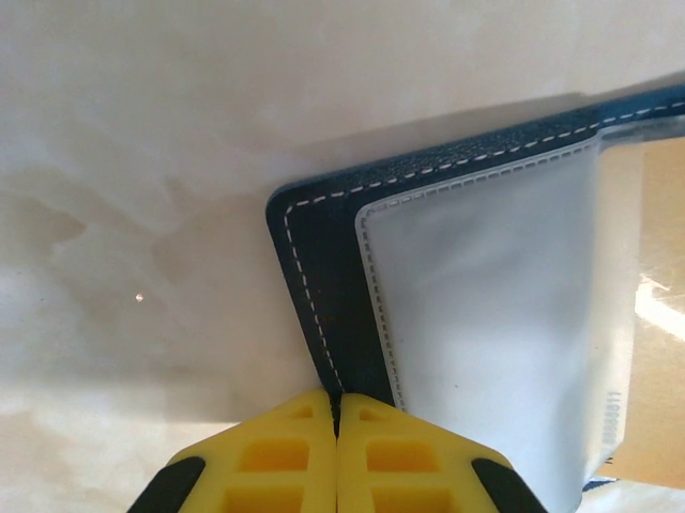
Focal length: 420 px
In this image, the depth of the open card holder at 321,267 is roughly 77 millimetres.
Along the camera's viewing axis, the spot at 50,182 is 68 millimetres out.
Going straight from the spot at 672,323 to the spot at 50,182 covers 125 millimetres.
